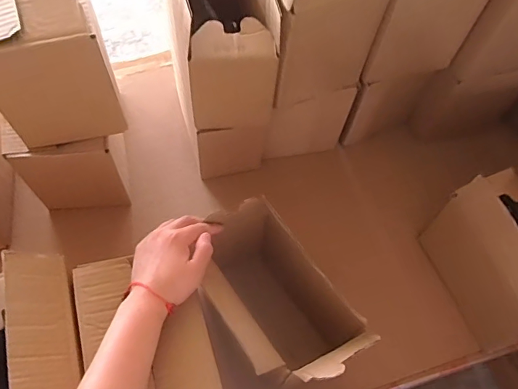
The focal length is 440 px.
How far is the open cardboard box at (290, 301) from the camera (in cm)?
55.1
